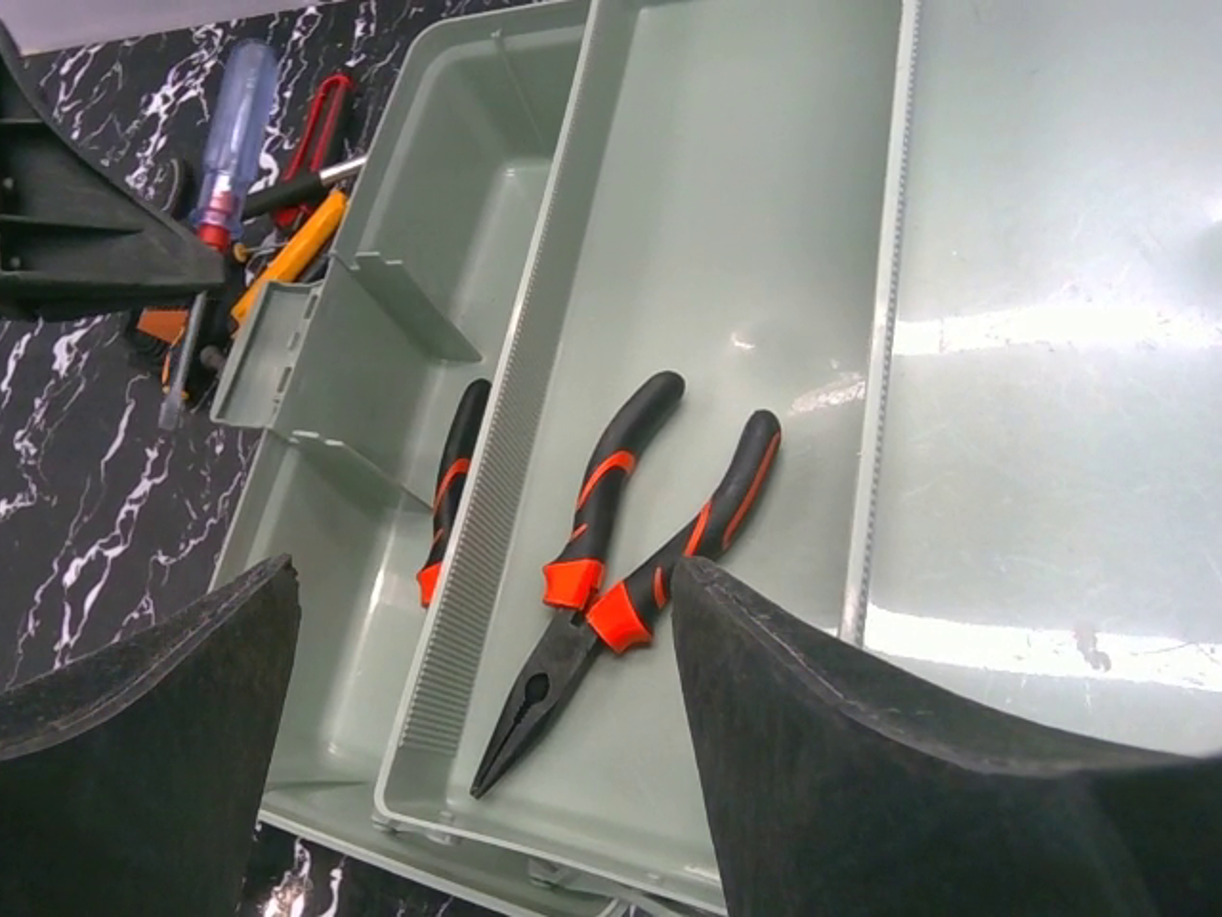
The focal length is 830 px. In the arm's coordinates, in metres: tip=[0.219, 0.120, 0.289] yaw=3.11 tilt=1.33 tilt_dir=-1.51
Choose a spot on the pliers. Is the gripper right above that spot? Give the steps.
Pliers: at (611, 621)
Spot straight below the gripper: (635, 699)
Error right in the picture ~ -0.003 m
Error up in the picture ~ 0.023 m
Picture right, in the arm's axes = (cos(yaw), sin(yaw)) = (cos(3.11), sin(3.11)) = (-1.000, 0.032)
Picture up, in the arm's axes = (-sin(yaw), cos(yaw)) = (-0.032, -1.000)
Move = error right * picture right + error up * picture up = -0.003 * (-1.000, 0.032) + 0.023 * (-0.032, -1.000) = (0.002, -0.023) m
New position = tip + move = (0.219, 0.120) + (0.002, -0.023) = (0.221, 0.097) m
Length of the move = sqrt(0.002**2 + (-0.023)**2) = 0.023 m
Lined up (within 0.02 m)? 0.023 >= 0.02, so no
